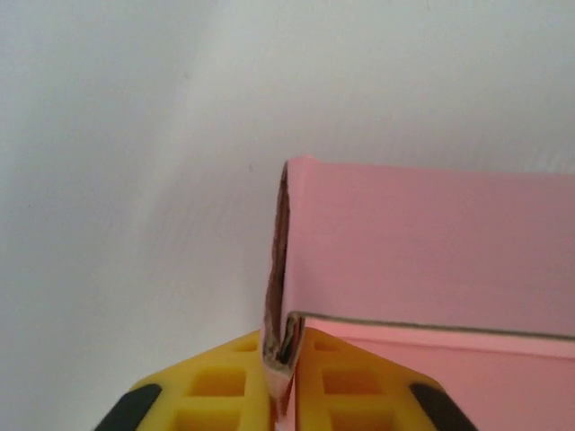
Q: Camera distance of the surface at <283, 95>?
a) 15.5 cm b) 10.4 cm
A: a
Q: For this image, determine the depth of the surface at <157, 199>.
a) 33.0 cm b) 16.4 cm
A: b
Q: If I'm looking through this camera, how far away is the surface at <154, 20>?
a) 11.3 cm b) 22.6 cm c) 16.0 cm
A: c
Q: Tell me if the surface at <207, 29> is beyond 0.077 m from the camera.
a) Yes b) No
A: a
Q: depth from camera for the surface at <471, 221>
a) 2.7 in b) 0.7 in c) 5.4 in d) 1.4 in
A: a
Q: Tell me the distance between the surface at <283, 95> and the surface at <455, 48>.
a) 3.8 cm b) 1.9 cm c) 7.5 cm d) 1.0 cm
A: c
